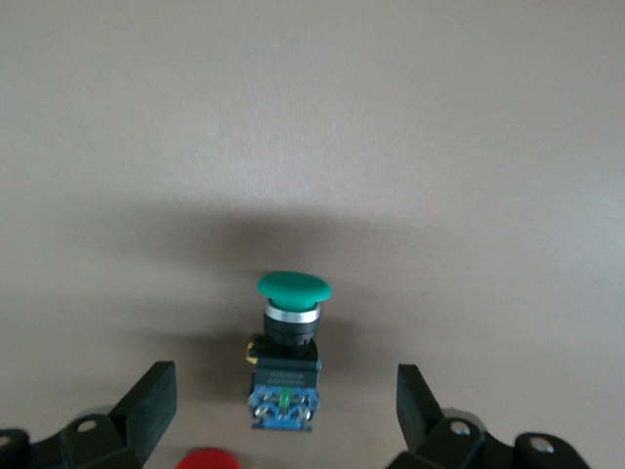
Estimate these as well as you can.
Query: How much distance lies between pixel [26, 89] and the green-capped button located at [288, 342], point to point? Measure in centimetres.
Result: About 18.5 cm
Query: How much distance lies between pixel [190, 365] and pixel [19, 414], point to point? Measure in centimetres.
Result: About 9.7 cm
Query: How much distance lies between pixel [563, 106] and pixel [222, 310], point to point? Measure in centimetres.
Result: About 23.0 cm
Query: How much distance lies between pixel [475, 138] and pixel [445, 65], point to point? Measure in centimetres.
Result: About 4.3 cm
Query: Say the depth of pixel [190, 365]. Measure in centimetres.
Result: About 21.4 cm
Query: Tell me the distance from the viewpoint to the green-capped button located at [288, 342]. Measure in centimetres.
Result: About 19.2 cm
